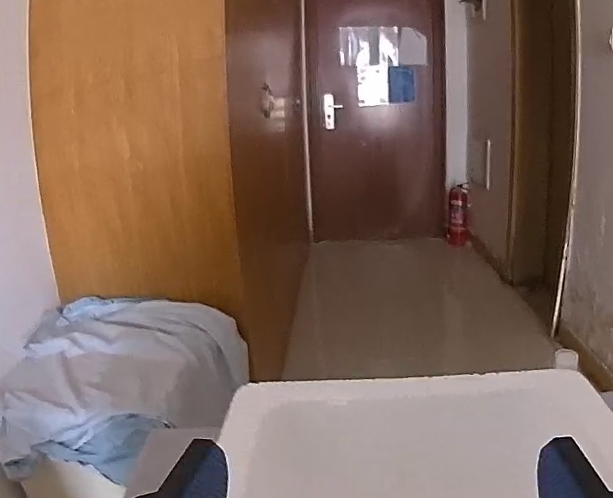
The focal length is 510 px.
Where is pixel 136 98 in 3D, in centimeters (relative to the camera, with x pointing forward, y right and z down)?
(122.0, -44.6, -39.2)

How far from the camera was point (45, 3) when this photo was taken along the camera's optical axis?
115.0 cm

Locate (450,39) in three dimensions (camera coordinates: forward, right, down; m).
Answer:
(3.401, 1.002, -1.570)

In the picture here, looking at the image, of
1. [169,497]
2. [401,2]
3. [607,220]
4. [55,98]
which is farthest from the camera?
[401,2]

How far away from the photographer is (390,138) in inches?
142.82

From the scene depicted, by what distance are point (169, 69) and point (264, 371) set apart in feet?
3.092

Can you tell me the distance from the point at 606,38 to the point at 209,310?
5.343 ft

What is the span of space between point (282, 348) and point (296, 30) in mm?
2066

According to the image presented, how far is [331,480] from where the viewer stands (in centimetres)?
23.3

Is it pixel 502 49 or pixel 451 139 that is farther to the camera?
pixel 451 139

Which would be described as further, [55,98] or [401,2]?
[401,2]

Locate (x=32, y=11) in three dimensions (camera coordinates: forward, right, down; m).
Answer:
(1.156, -0.786, -0.677)

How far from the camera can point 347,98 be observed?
3573 millimetres

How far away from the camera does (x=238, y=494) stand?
6.58 inches

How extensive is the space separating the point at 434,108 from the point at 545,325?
76.73 inches

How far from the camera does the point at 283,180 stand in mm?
2269

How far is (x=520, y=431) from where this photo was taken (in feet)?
0.720

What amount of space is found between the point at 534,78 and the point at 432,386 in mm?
2630

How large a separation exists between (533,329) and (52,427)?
6.763 feet

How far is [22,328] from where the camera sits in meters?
1.178

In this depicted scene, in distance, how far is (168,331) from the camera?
120.6cm

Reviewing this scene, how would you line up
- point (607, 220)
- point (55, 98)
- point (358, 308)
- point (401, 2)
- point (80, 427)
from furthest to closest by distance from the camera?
point (401, 2) > point (358, 308) > point (607, 220) > point (55, 98) > point (80, 427)

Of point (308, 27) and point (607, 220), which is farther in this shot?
point (308, 27)
